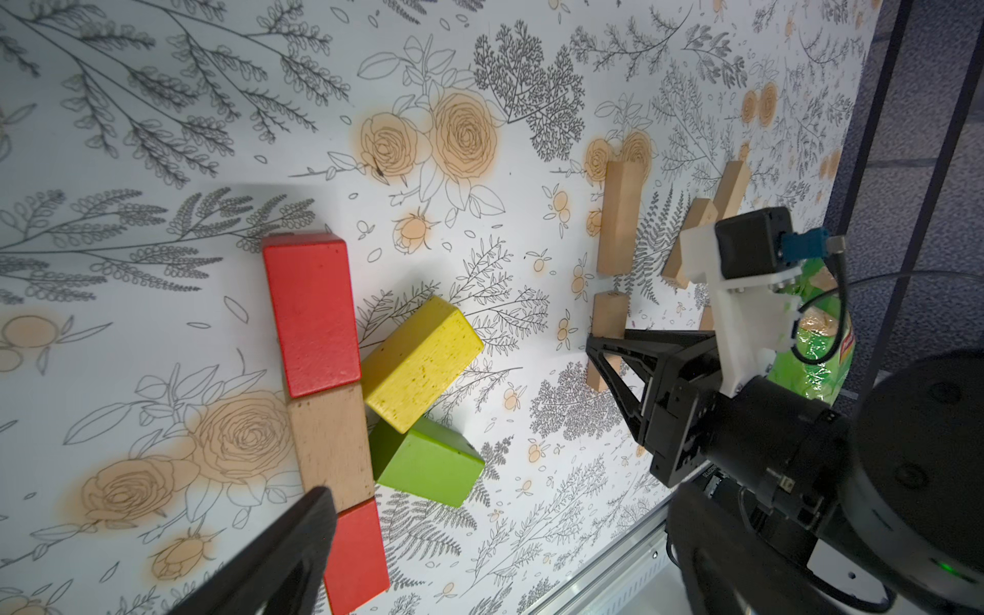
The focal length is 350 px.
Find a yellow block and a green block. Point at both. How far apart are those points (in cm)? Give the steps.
Yellow block: at (432, 347), depth ≈ 16.8 cm
Green block: at (425, 462), depth ≈ 18.2 cm
Gap in the image plane ≈ 5.9 cm
Depth gap = 18.2 - 16.8 = 1.4 cm
Distance = √(gap in the image plane² + depth gap²) = √(5.9² + 1.4²) = 6.1 cm
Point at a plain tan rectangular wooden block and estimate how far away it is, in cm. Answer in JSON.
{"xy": [623, 173], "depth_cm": 23.8}
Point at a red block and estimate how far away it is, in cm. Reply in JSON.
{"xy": [305, 259], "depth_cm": 13.0}
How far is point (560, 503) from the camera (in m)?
0.314
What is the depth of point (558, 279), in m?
0.247
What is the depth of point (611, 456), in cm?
34.6
